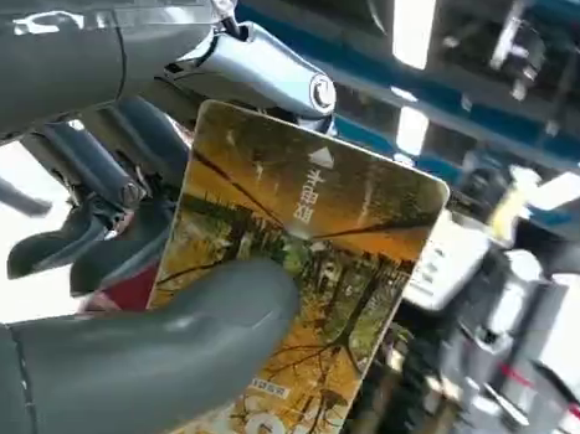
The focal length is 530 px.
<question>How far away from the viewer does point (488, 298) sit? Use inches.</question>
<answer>Its depth is about 76.9 inches.</answer>
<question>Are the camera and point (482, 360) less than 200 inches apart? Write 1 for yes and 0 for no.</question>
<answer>1</answer>
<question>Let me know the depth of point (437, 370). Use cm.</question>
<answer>The camera is 213.8 centimetres from point (437, 370).</answer>
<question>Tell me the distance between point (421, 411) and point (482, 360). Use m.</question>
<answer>The distance is about 0.370 metres.</answer>
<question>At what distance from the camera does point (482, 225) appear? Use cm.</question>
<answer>Roughly 207.1 centimetres.</answer>
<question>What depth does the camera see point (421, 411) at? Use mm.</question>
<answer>2179 millimetres or so.</answer>
